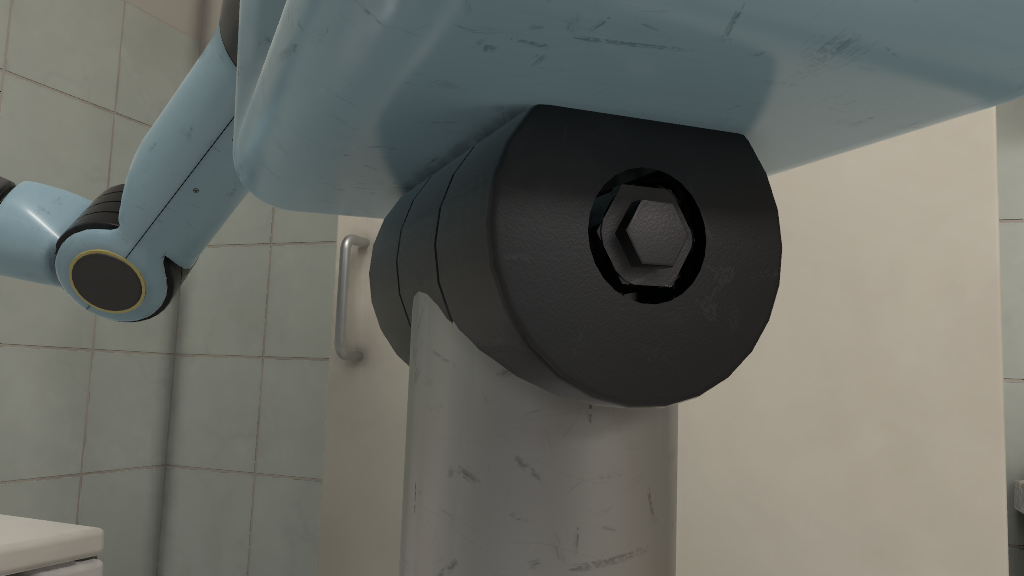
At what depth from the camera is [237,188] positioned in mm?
630

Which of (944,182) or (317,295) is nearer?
(944,182)

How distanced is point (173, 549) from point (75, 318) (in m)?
0.450

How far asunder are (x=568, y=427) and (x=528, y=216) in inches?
2.70

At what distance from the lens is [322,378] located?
1398mm

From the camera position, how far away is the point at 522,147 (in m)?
0.231

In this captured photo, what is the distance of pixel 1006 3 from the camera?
196mm

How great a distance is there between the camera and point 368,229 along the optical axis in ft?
2.665

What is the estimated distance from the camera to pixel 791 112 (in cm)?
24.0

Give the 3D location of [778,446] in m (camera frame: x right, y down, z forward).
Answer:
(0.208, 0.124, 0.649)

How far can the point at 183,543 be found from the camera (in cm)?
146.6

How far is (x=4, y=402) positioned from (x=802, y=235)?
1141 mm

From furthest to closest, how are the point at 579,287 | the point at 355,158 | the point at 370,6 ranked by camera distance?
the point at 355,158 → the point at 579,287 → the point at 370,6

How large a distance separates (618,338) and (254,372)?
1.313 metres

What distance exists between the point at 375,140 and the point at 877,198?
494 mm

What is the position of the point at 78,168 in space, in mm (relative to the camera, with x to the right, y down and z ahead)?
(-698, -192, 1335)

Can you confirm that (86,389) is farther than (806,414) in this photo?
Yes

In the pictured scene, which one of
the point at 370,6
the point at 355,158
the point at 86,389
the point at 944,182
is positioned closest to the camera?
the point at 370,6

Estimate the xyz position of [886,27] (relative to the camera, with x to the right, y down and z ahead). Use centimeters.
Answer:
(8.6, -6.0, 19.1)

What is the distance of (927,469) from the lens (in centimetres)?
60.9

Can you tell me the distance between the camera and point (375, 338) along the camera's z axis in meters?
0.795
